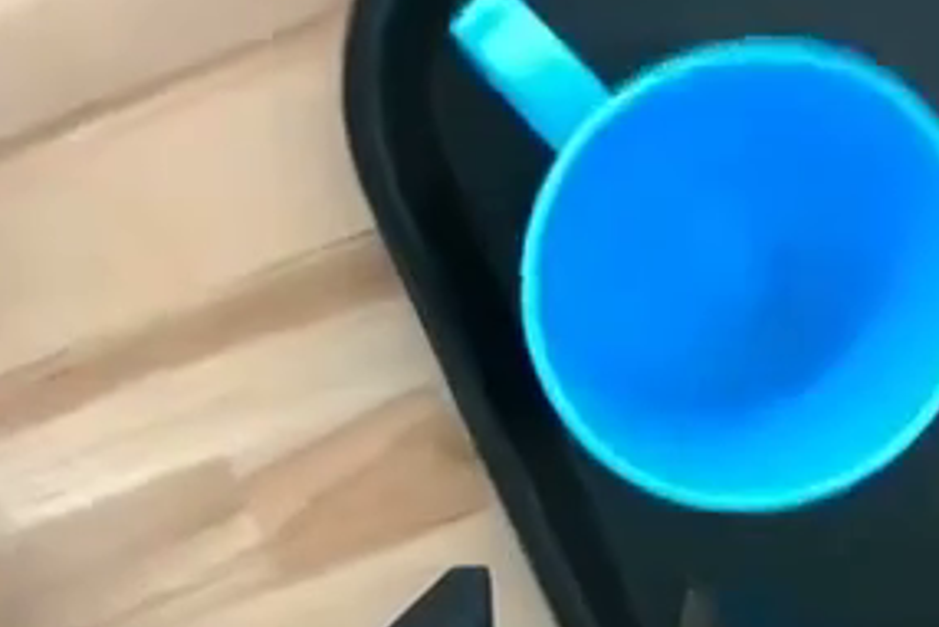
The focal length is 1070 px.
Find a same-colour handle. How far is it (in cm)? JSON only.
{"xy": [517, 60], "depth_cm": 20.0}
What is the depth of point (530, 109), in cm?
20.4
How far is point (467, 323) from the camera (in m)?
0.274
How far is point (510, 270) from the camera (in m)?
0.285
